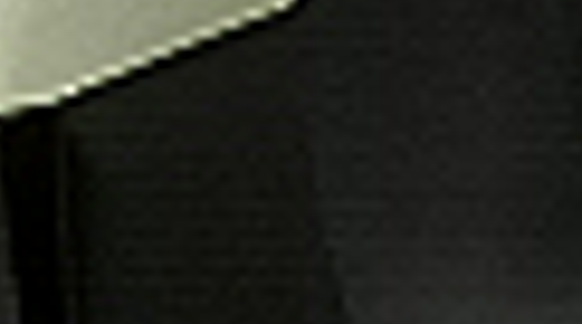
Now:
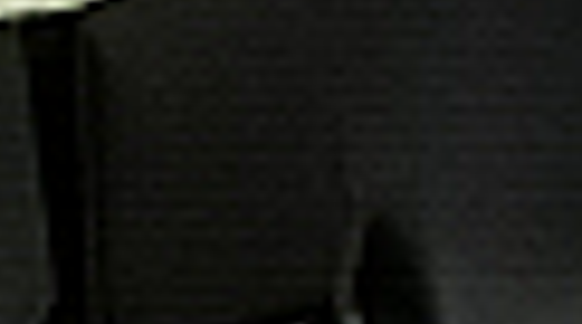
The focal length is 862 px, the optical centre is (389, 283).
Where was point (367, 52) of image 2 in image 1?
[367, 180]
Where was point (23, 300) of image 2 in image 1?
out of view
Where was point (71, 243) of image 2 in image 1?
out of view
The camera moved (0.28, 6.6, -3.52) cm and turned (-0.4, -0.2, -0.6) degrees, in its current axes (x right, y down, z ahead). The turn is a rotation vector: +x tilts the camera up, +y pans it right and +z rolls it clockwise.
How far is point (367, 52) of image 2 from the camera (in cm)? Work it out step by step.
Match in image 1: (367, 180)
Lens distortion: small
Corrected for the turn = (367, 180) rotated by (0.4, 0.2, 0.6) degrees = (371, 174)
Parallax in y = 174 − 52 = 122 px
Pixels from centre = 174 − 283 = -109 px
Depth = (focal length × move down − pixels from centre × move ahead) ÷ parallax = (862 × 6.6 − (-109) × (-3.52)) ÷ 122 = (5689.2 − 383.68) ÷ 122 = 5305.52 ÷ 122 = 43.5 cm
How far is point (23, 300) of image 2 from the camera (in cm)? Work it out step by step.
Match in image 1: out of view, so can't triangulate
Estimated depth ≈ 50.8 cm
